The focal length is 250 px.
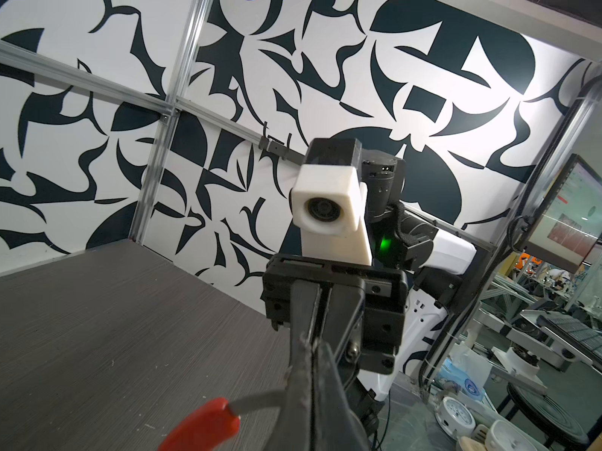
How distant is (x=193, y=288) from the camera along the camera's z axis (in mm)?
754

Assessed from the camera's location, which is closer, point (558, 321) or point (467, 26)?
point (558, 321)

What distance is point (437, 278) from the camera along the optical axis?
43.2 cm

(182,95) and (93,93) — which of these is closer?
(93,93)

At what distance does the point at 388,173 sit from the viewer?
217 mm

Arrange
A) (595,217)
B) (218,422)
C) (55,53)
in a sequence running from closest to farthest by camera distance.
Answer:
(218,422) < (55,53) < (595,217)

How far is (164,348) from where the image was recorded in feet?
1.81

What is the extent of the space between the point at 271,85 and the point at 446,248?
62.4 centimetres

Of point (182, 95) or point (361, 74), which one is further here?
point (182, 95)

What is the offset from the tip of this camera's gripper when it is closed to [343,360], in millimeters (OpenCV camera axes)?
(23, 31, 64)

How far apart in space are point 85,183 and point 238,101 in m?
0.45

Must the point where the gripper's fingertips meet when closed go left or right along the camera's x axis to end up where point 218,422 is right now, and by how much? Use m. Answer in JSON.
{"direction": "left", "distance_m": 0.037}

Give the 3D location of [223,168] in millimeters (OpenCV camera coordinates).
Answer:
(-242, -171, 801)

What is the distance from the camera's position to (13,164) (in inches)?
20.44

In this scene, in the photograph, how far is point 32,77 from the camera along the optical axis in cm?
48.5

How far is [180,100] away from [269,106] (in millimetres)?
278

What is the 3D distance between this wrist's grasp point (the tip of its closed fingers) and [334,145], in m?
0.10

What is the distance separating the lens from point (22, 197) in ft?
1.83

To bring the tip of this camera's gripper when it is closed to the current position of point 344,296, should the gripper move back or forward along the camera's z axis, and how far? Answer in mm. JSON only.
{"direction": "forward", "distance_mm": 63}

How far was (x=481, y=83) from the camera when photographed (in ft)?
2.02

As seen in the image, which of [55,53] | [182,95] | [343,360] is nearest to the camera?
[343,360]

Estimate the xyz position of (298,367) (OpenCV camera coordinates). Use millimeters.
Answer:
(0, 41, 80)

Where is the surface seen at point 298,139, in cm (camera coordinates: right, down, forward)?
(-0.6, -23.7, 73.5)

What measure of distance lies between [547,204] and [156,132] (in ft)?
3.37

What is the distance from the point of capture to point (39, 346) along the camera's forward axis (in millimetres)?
461

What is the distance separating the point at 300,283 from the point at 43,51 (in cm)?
66.1

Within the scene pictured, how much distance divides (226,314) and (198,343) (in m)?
0.13
